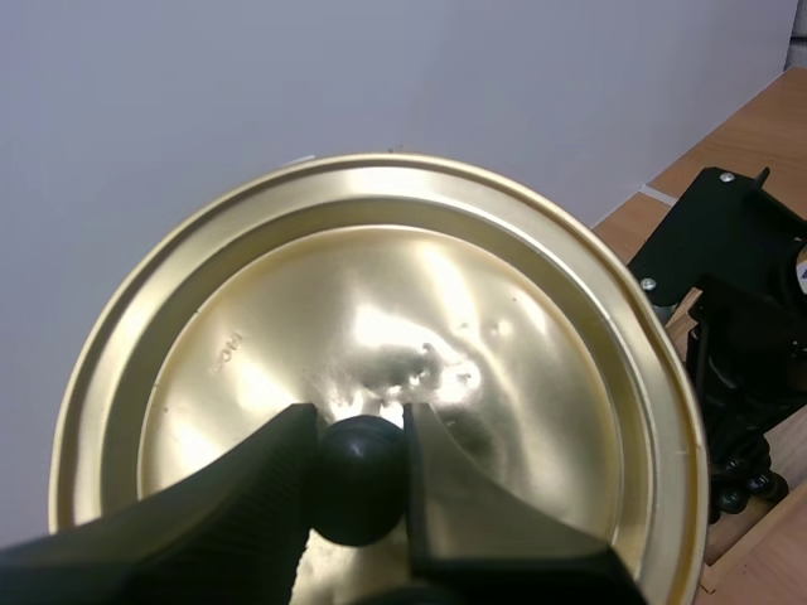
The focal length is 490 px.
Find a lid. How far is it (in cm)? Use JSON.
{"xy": [354, 284], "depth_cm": 14.8}
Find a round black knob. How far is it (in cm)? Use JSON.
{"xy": [357, 479], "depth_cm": 11.1}
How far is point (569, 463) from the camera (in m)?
0.136
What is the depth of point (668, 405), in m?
0.127
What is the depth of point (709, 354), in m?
0.282
